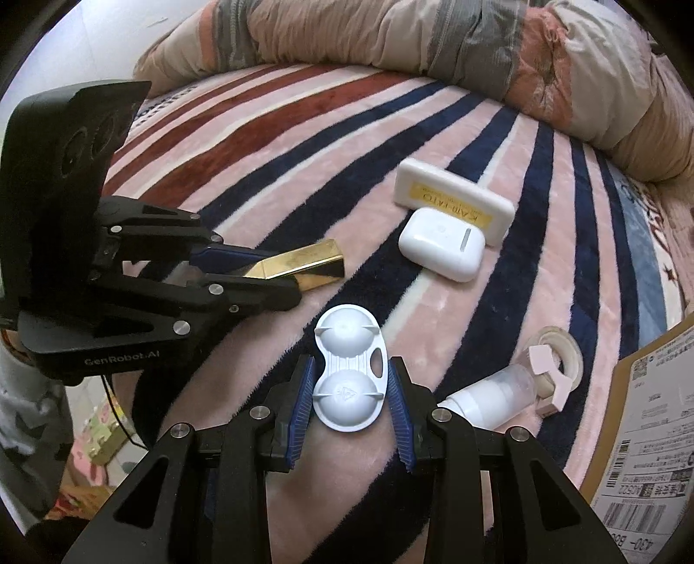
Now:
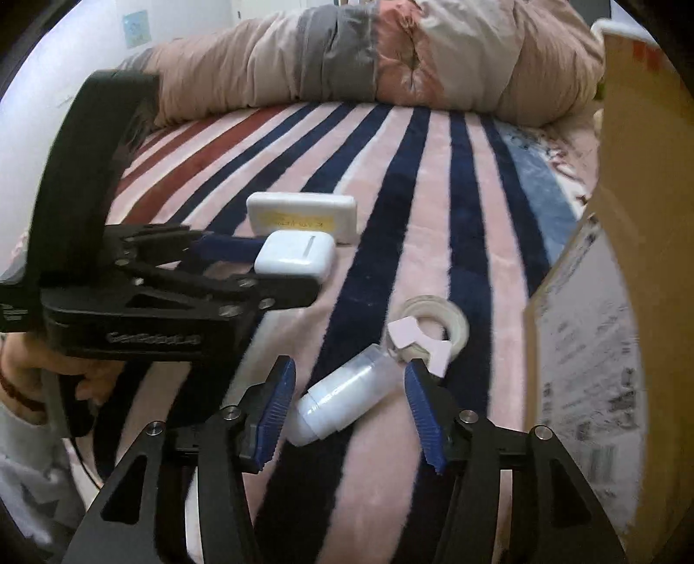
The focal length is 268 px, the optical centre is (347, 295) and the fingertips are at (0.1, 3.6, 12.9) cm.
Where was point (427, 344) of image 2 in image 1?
[555, 377]
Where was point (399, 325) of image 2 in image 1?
[538, 351]
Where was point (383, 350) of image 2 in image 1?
[526, 373]
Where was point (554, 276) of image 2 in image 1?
[658, 349]
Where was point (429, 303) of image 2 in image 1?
[559, 337]
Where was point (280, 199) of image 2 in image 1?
[438, 175]
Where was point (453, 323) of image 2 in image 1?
[573, 362]
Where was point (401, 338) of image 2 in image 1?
[538, 365]
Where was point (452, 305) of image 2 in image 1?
[575, 344]
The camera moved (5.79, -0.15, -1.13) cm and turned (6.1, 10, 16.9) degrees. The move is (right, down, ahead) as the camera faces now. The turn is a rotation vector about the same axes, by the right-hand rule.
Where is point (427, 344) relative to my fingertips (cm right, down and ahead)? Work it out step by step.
In image 1: (555, 377)
Lens distortion: too large to triangulate
Depth ≈ 12.7 cm
Right of the camera ≈ 4.0 cm
Down from the camera ≈ 2.4 cm
From the fingertips = (right, down, depth) - fingertips = (4.0, 2.4, 12.7) - (0.1, 3.6, 12.9) = (3.9, -1.2, -0.2) cm
Would the fingertips close on that exact spot? maybe
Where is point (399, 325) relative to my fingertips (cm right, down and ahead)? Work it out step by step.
In image 1: (538, 351)
Lens distortion: too large to triangulate
Depth ≈ 13.6 cm
Right of the camera = (x - centre x) × depth / focal length = (399 - 347) × 13.6 / 268 = 2.6 cm
Down from the camera = (y - centre y) × depth / focal length = (325 - 295) × 13.6 / 268 = 1.5 cm
From the fingertips = (right, down, depth) - fingertips = (2.6, 1.5, 13.6) - (0.1, 3.6, 12.9) = (2.5, -2.1, 0.7) cm
Would the fingertips close on that exact spot? no
